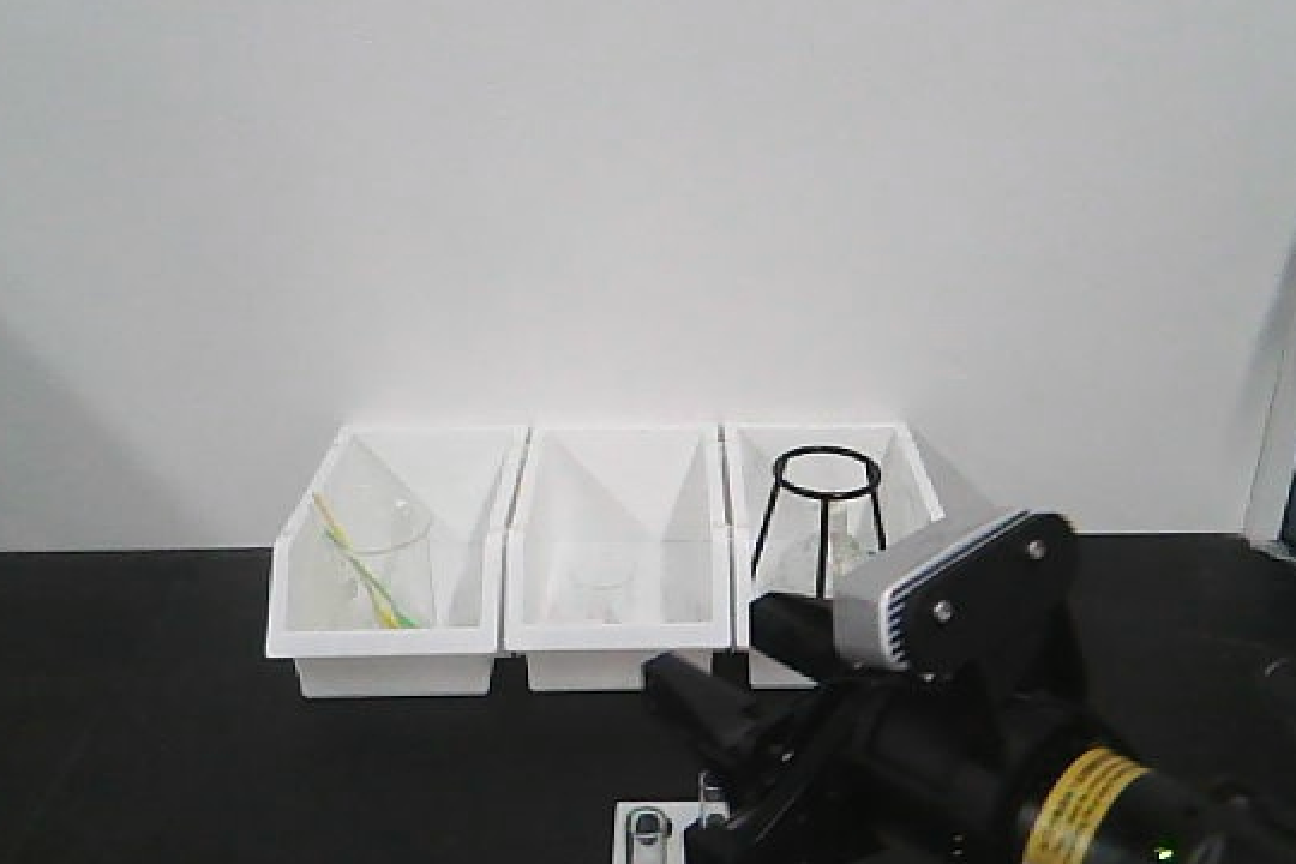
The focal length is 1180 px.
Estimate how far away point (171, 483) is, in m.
1.01
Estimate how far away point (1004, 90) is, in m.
0.89
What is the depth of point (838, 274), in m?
0.94
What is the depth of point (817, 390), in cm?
98.2
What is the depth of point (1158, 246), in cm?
94.4
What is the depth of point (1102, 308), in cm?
96.2
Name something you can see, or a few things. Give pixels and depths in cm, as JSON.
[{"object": "yellow green stirring rod", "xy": [392, 615], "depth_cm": 90.1}, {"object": "small clear glass beaker", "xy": [601, 603], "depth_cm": 92.2}]
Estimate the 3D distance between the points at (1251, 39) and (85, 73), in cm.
85.9
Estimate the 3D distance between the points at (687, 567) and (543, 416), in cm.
17.4
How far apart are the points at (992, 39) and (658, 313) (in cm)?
32.5
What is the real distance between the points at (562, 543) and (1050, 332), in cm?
44.3
